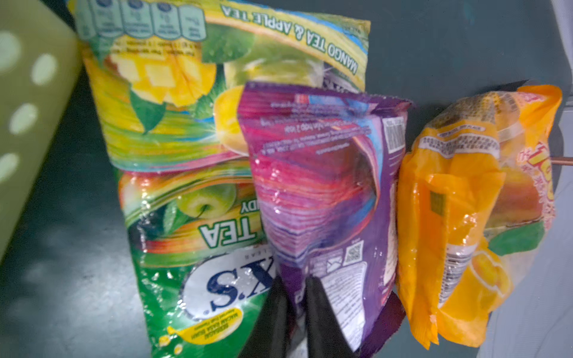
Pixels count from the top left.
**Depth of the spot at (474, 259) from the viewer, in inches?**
5.7 in

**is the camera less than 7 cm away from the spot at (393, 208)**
No

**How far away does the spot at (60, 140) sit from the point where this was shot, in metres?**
0.081 m

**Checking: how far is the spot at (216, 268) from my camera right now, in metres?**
0.091 m

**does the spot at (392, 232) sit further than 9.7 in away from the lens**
No

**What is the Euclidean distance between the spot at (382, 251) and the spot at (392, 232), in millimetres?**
16 mm

